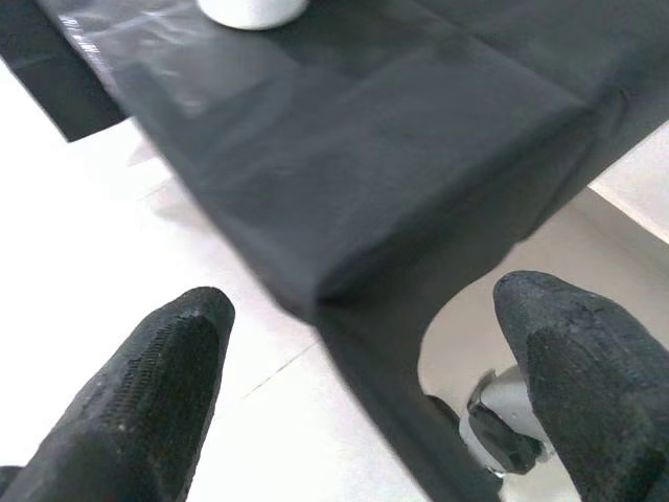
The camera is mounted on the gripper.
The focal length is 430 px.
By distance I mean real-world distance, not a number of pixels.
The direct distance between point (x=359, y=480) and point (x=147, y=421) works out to 0.878 metres.
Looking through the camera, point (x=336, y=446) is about 0.857 metres away.
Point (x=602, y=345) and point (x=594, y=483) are 0.022 metres apart.
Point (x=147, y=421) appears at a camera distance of 0.062 metres.
